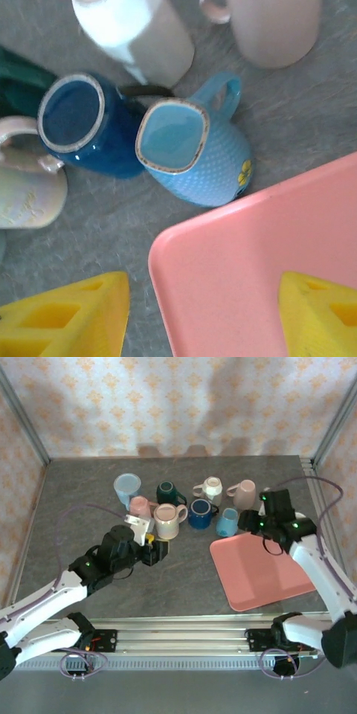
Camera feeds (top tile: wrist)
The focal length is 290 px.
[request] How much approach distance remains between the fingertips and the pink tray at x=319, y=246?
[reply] 12.6cm
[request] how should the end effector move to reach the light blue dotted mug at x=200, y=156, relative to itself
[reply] left: 0.2cm; up: 0.3cm; forward: 10.2cm
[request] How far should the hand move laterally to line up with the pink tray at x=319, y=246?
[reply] right: 9.8cm
